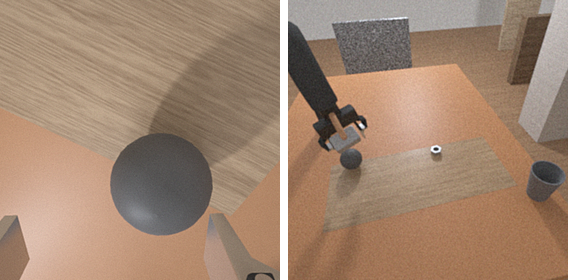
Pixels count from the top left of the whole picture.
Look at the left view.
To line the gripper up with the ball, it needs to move 2.2 cm right.
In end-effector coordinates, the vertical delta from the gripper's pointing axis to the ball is 0.4 cm up.
